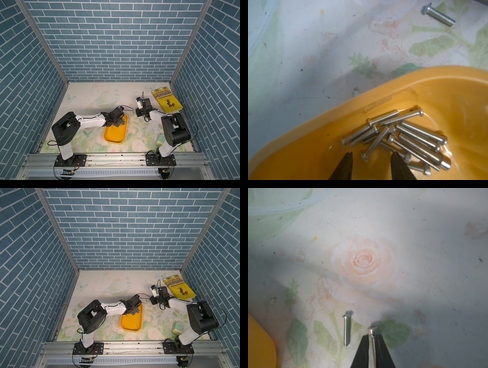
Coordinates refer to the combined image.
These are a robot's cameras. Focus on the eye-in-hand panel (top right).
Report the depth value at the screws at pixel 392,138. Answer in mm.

95 millimeters or so.

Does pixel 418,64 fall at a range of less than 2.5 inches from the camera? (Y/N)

N

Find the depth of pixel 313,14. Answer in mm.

Roughly 131 millimeters.

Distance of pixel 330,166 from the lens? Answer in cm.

Its depth is about 10.1 centimeters.

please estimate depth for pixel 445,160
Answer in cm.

Looks like 8.7 centimeters.

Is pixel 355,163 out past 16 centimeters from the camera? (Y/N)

N

